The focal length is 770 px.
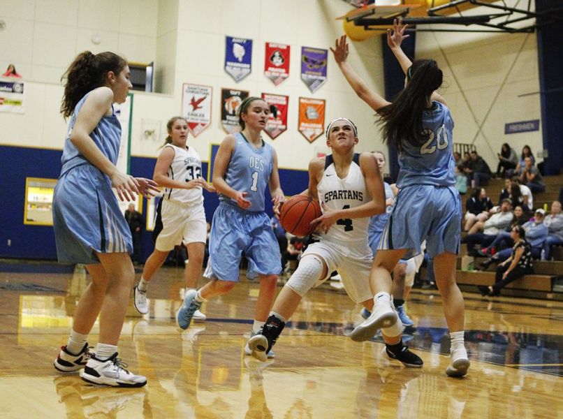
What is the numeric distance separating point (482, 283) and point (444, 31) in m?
8.59

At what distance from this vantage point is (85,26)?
20734 mm

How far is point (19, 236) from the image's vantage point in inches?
775

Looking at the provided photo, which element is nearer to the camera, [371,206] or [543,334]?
[371,206]

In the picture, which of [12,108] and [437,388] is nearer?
[437,388]

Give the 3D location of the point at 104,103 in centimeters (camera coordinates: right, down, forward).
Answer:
(-88, -53, 384)

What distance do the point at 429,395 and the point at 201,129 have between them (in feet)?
57.9

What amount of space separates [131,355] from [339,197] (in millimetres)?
1641

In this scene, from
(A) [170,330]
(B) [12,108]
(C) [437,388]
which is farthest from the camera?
(B) [12,108]

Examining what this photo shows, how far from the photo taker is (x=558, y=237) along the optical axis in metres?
14.6

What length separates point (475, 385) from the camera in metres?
4.20

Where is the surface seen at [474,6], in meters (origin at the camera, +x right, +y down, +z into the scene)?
(4.79, -5.03, 19.12)

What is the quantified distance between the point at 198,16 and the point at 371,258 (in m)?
17.1

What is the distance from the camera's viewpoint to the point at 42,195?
19.9 meters

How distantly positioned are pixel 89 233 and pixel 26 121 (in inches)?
662

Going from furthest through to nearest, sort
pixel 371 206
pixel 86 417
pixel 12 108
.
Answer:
pixel 12 108 → pixel 371 206 → pixel 86 417

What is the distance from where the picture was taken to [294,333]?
6285mm

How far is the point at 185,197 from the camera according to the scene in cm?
752

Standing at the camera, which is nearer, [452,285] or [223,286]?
[452,285]

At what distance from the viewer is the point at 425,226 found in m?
4.54

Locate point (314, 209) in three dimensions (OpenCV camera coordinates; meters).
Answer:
(0.21, 0.00, 5.00)

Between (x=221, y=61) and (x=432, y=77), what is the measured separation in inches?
676

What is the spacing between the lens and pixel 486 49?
21.2 m
